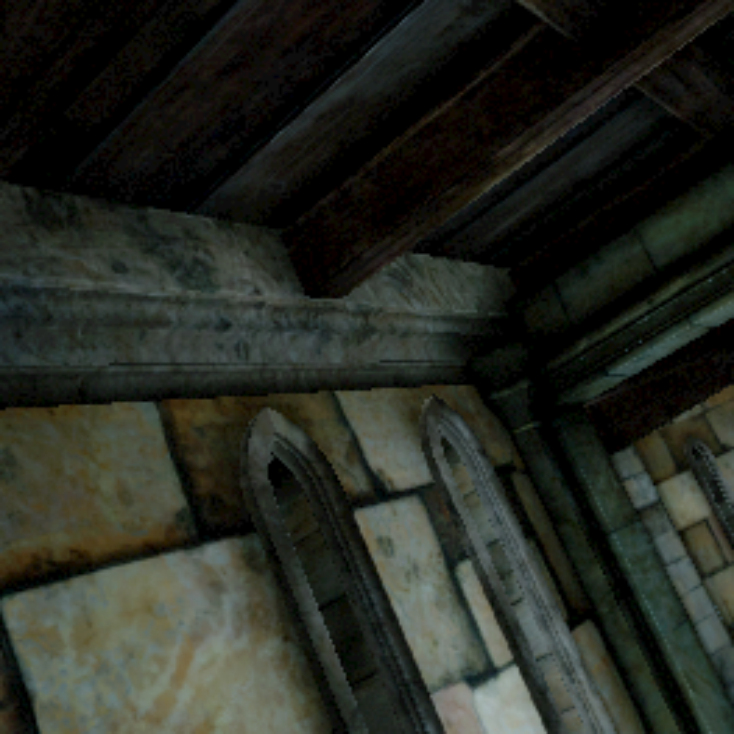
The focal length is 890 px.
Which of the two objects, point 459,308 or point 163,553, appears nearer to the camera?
point 163,553

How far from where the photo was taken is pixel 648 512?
1034 cm

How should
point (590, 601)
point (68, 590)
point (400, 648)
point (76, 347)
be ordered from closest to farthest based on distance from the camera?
1. point (68, 590)
2. point (76, 347)
3. point (400, 648)
4. point (590, 601)

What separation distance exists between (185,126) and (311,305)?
86 centimetres

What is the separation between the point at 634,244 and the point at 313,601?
2.23 meters

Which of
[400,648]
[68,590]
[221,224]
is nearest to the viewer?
[68,590]

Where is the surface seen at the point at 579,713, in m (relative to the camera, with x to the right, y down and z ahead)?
(0.85, 1.37, 3.44)

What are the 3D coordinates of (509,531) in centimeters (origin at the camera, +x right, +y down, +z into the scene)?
(61, 68, 368)

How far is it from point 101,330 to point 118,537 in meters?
0.59

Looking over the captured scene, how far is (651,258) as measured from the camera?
390 centimetres

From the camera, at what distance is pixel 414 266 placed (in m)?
3.92

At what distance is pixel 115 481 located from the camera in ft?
8.31

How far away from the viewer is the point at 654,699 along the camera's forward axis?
3.76 meters

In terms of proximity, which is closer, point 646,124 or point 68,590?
point 68,590

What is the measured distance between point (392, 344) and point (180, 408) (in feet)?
3.72

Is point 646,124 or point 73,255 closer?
point 73,255

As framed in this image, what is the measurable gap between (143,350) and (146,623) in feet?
2.65

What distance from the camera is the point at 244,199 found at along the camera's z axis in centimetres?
306

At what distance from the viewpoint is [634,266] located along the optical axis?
395cm

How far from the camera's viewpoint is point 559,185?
3.90m

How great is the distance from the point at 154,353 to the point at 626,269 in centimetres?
219

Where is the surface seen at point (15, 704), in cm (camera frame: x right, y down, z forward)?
(-72, 72, 207)

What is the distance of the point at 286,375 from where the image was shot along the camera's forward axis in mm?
3212
